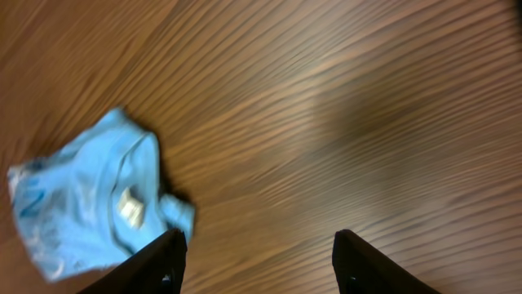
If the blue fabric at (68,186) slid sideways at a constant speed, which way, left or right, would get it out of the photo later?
Right
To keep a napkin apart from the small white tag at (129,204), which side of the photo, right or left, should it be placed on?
Right
